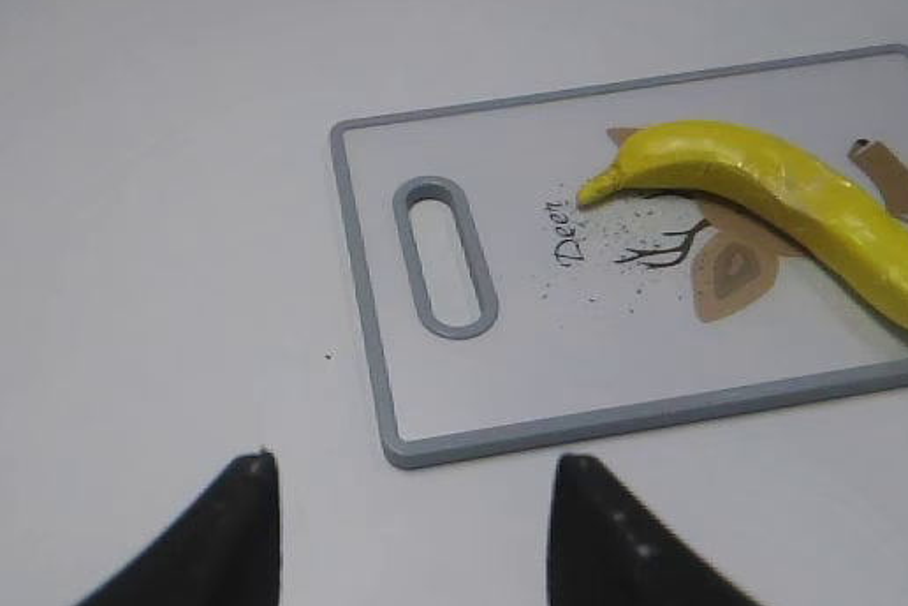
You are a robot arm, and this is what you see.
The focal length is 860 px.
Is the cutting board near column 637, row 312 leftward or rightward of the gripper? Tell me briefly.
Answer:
My answer: right.
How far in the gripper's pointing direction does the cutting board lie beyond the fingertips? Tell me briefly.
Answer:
Something like 28.4 cm.
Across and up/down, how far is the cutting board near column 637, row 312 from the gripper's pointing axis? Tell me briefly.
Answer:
It's 11.1 cm to the right and 8.2 cm down.
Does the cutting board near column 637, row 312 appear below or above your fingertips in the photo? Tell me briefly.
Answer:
The cutting board near column 637, row 312 appears above the fingertips in the photo.
